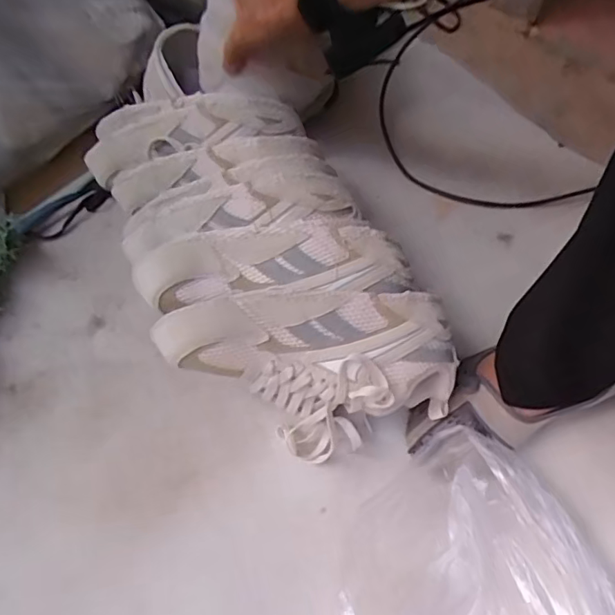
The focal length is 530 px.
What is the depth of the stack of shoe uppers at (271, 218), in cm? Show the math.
Opposite edges: (154, 43), (441, 418)
Physical size: about 43.5 cm
Size in the image = sqrt((441 - 154)^2 + (418 - 43)^2) = 472 px
Depth = focal length * physical size / size in the image = 530 * 43.5 / 472 = 48.8 cm
